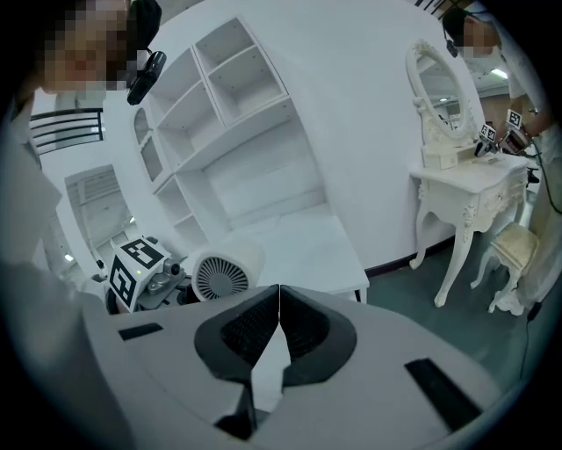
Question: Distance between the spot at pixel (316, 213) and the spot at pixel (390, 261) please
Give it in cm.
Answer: 80.5 centimeters

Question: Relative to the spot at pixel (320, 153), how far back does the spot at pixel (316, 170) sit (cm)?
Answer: 24.9 centimeters

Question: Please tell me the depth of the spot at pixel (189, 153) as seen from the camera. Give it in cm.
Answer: 72.5 centimeters

